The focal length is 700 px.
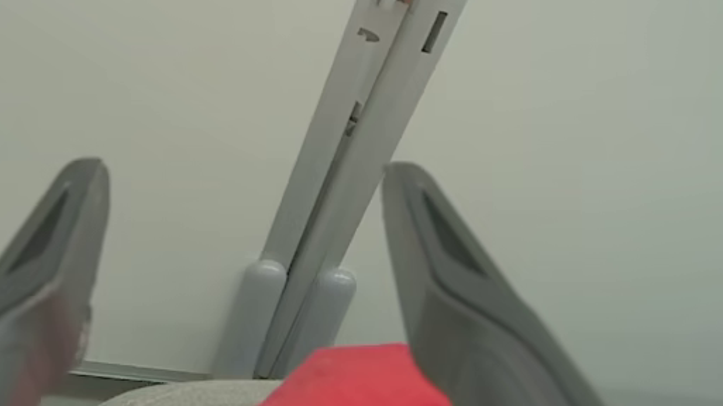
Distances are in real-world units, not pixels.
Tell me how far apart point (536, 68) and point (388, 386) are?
1.376 ft

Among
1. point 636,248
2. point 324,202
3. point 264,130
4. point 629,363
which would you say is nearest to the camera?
point 264,130

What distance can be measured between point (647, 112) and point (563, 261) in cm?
17.0

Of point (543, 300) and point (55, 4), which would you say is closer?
point (55, 4)

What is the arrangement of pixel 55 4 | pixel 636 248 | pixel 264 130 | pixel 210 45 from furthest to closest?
pixel 636 248 → pixel 264 130 → pixel 210 45 → pixel 55 4

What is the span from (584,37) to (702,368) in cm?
48.4

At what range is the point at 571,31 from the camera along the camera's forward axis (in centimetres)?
59.2

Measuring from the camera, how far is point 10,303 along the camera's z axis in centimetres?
7.8

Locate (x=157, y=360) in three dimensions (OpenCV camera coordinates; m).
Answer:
(-0.206, 0.161, 0.695)

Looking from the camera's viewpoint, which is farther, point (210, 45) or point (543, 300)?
point (543, 300)

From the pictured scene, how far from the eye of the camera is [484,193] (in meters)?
0.67

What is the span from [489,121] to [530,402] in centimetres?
56.2

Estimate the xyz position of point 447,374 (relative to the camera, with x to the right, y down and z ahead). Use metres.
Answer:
(0.010, 0.021, 0.091)

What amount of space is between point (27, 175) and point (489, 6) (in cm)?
40.0

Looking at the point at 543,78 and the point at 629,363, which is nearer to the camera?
the point at 543,78

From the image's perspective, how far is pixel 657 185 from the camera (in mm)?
713

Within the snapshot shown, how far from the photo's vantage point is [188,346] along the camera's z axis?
2.274 feet

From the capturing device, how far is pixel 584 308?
2.596 ft

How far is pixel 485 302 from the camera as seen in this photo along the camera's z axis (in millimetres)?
88

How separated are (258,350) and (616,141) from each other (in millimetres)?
387

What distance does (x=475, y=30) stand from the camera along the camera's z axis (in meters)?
0.57

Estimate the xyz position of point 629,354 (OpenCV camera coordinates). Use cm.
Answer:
(28.8, 16.4, 85.3)

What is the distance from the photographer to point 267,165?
1.950 ft
